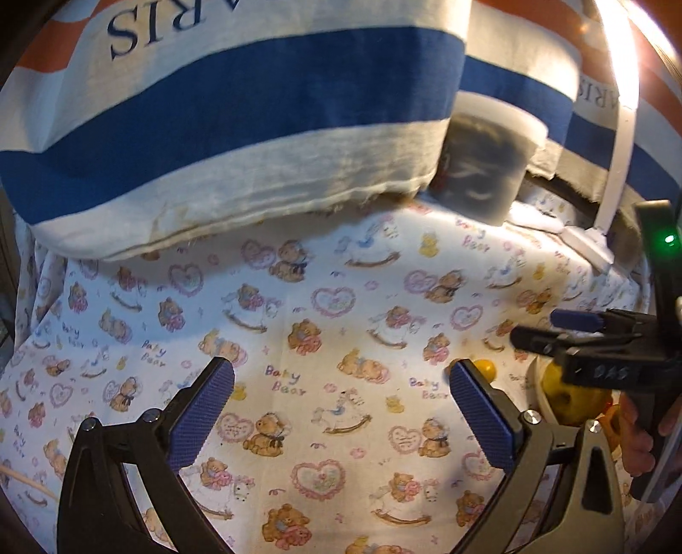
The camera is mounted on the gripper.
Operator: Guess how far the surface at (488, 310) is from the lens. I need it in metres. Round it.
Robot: It's about 0.23 m away.
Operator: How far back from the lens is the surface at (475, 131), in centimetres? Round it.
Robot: That's 16 cm.
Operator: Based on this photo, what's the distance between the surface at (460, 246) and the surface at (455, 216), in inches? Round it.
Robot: It comes to 1 in.
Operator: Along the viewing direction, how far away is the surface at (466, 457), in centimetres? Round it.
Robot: About 16 cm.
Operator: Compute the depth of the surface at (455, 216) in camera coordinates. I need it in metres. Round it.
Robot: It's roughly 0.19 m from the lens.
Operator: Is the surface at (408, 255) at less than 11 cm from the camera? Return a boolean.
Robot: false
